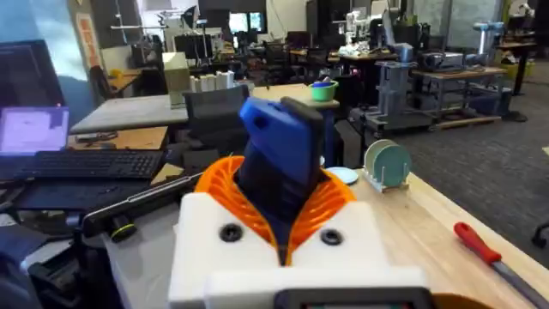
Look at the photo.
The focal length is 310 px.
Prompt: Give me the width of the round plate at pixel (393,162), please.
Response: Approx. 0.105 m

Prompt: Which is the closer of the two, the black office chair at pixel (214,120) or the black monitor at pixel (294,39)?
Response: The black office chair

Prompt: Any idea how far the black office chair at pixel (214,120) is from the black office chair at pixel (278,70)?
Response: Approx. 3.620 m

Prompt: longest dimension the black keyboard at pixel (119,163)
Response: Approx. 0.435 m

